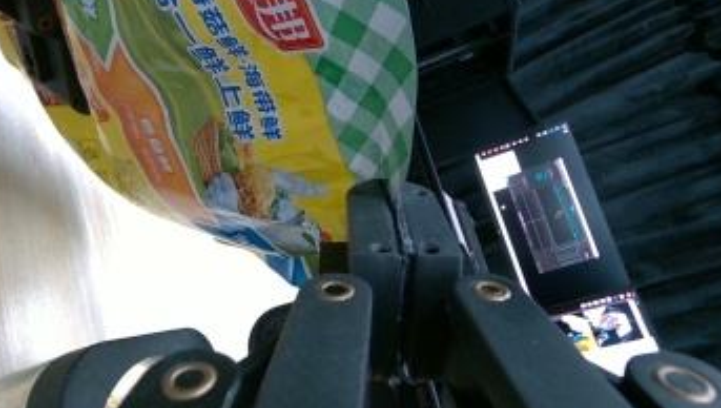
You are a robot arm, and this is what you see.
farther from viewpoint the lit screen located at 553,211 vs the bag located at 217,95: lit screen
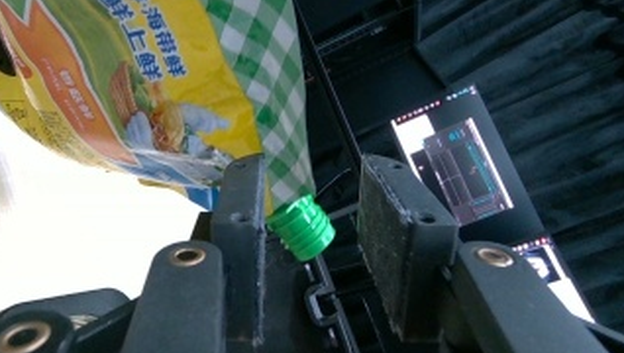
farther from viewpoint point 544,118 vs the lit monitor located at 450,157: point 544,118
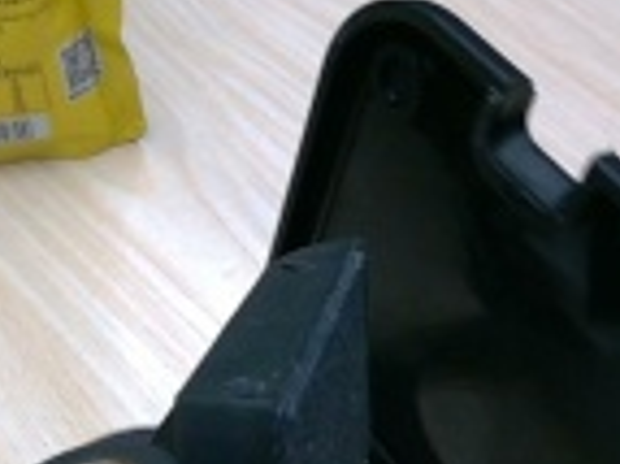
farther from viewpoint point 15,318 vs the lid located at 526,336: point 15,318
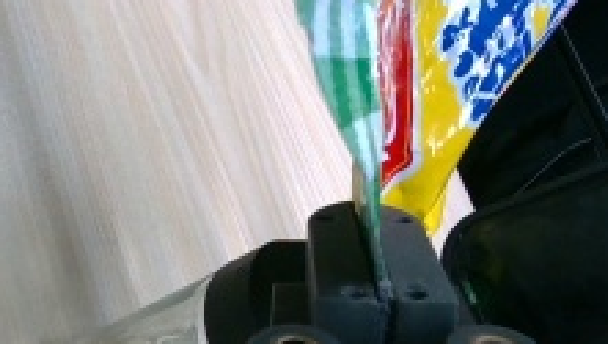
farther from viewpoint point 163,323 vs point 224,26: point 224,26
